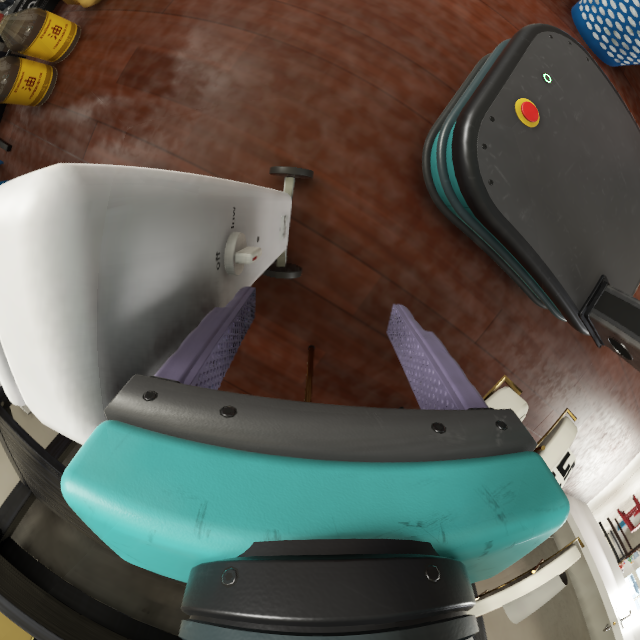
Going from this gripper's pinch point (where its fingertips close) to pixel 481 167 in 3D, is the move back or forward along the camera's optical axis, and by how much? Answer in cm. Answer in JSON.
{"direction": "forward", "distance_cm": 9.7}

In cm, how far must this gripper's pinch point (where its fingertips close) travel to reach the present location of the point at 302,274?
45.9

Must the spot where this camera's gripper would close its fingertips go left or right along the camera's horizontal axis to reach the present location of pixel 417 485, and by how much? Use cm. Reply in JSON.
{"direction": "right", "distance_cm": 1.9}

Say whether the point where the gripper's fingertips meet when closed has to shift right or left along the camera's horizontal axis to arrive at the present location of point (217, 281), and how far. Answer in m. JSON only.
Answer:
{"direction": "left", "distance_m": 0.079}

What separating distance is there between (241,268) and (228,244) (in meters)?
0.03

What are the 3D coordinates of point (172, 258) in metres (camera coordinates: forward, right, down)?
(0.129, -0.075, -0.031)

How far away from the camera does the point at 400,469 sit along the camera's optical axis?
0.189 ft

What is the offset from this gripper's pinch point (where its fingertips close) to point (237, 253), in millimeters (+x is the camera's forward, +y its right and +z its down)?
(-3, -65, -43)

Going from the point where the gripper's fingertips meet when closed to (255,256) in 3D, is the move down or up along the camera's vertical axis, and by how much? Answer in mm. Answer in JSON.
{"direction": "up", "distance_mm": 42}

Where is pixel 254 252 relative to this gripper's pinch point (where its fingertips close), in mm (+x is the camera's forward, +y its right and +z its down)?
(6, -54, -46)

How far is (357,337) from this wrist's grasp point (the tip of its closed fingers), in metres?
0.52

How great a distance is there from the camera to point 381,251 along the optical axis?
625 millimetres

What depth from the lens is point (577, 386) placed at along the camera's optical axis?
2.516 feet

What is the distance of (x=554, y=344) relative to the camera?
2.296 feet

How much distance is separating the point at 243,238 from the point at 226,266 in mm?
30

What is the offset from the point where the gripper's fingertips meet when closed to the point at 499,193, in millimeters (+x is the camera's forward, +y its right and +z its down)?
(109, 250, -171)

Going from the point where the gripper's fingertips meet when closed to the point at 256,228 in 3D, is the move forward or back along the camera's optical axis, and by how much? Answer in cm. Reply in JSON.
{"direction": "forward", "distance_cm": 8.1}

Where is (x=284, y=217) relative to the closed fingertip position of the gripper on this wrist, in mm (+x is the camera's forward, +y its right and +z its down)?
(232, -60, -160)

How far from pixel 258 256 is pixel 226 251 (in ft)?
0.10

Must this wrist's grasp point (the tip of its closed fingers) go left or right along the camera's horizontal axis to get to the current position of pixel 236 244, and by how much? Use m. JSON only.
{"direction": "left", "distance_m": 0.066}
